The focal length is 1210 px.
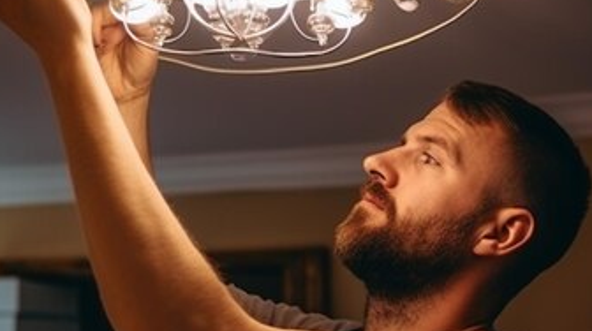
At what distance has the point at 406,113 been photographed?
3696 mm

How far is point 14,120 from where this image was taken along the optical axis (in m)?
3.72

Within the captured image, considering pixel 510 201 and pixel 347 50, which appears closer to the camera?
pixel 510 201

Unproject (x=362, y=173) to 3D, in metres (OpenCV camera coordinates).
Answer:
(0.23, 0.03, 4.24)

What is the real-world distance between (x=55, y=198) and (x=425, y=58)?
2100 millimetres

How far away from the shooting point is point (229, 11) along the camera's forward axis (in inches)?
50.5

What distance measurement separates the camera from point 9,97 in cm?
338

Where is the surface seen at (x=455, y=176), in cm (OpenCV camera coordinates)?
(17, 1, 127)

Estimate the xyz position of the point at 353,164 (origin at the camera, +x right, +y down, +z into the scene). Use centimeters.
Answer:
(20, 0, 425)

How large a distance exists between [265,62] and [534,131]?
1.62 metres

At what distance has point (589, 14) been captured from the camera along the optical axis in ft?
8.58

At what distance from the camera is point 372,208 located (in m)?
1.28

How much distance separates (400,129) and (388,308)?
8.66 ft

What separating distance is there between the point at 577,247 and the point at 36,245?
209 centimetres

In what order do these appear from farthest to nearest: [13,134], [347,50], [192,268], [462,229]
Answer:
[13,134] > [347,50] > [462,229] > [192,268]

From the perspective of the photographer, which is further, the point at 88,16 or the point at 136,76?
the point at 136,76

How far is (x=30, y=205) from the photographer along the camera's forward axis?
4681 mm

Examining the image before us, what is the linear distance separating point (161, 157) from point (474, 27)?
194cm

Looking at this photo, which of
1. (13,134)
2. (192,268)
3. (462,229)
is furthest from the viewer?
(13,134)

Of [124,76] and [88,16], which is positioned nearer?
[88,16]

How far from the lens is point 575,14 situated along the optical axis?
103 inches

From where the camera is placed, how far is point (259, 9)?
4.26 feet

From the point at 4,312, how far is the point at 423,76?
191 centimetres
